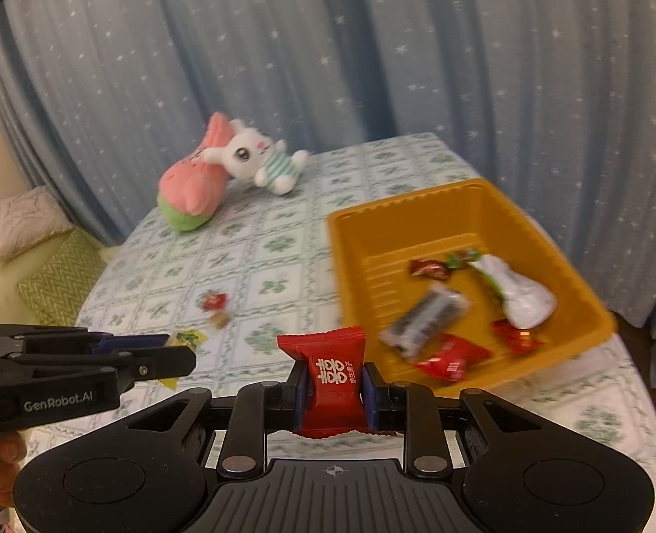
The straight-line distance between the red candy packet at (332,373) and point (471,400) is 6.1 cm.
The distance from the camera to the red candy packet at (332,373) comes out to 12.6 cm.
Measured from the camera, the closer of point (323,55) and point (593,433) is point (593,433).
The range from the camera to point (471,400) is 7.8 cm.
